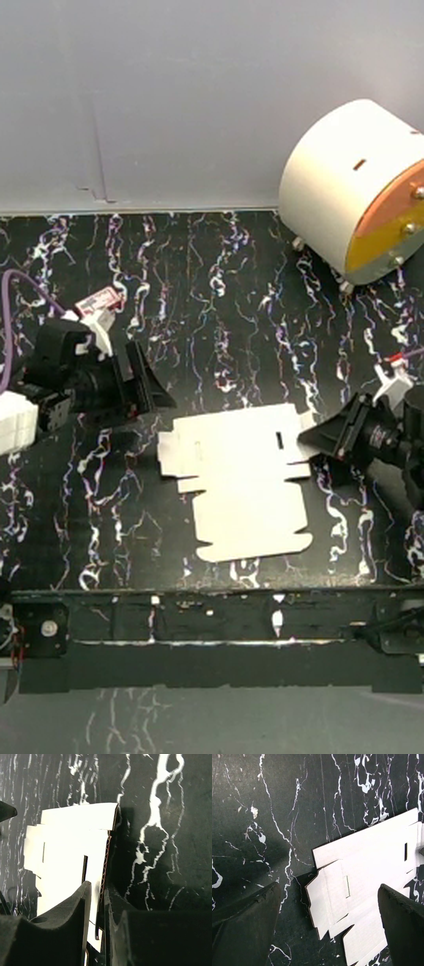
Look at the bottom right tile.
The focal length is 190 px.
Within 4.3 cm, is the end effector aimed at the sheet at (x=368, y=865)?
Nope.
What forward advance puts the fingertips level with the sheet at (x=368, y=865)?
3 in or so.
